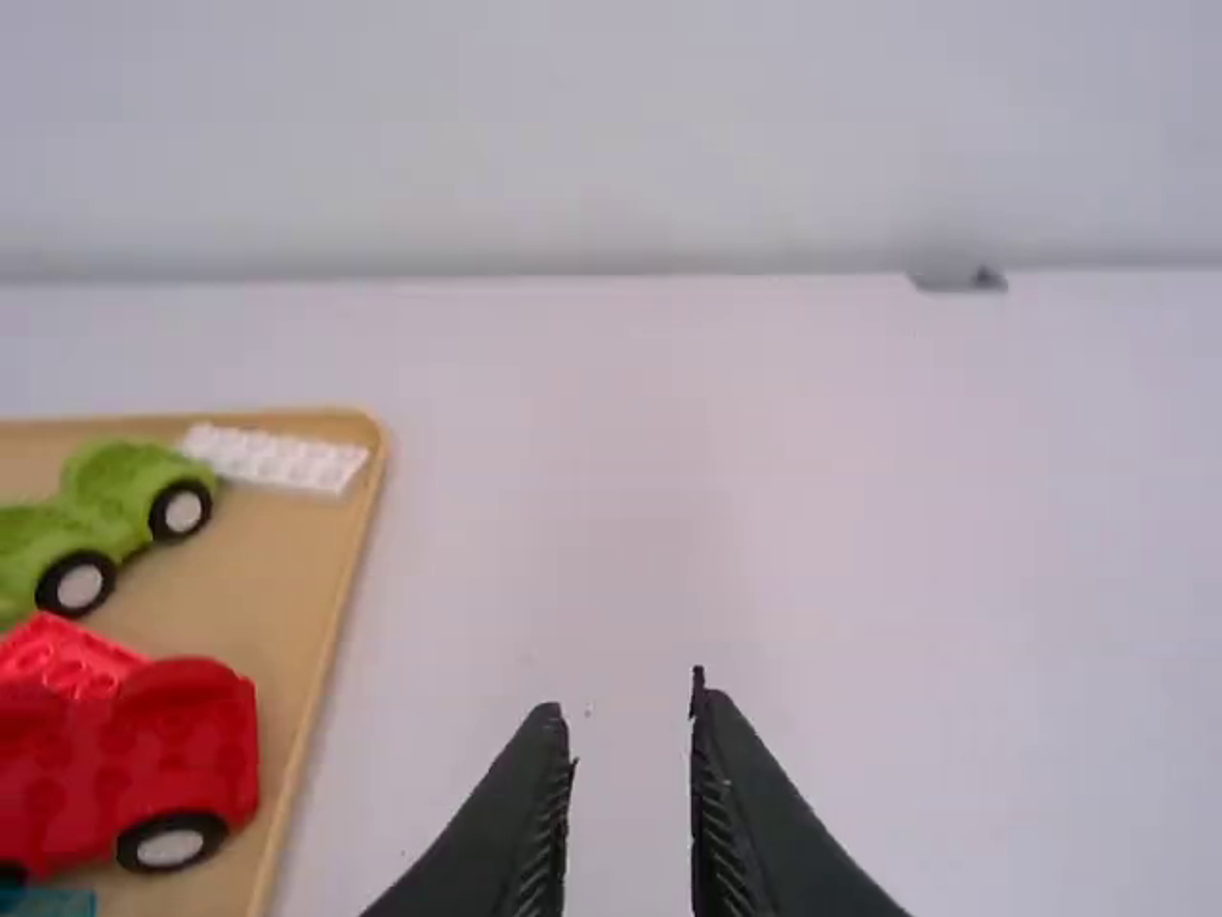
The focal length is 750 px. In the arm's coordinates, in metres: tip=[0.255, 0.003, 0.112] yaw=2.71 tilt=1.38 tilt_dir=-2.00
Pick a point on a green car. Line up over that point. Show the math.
Green car: pixel (128, 495)
Going straight down, the gripper lands: below the picture
Offset right in the picture ≈ -0.211 m
Offset up in the picture ≈ 0.187 m
Picture right, in the arm's axes = (cos(yaw), sin(yaw)) = (cos(2.71), sin(2.71)) = (-0.908, 0.418)
Picture up, in the arm's axes = (-sin(yaw), cos(yaw)) = (-0.418, -0.908)
Move = offset right × picture right + offset up × picture up = -0.211 × (-0.908, 0.418) + 0.187 × (-0.418, -0.908) = (0.113, -0.258) m
New position = tip + move = (0.255, 0.003) + (0.113, -0.258) = (0.368, -0.255) m
Length of the move = √(0.113² + (-0.258)²) = 0.282 m
Lined up before the move (within 0.02 m)? 0.282 ≥ 0.02, so no
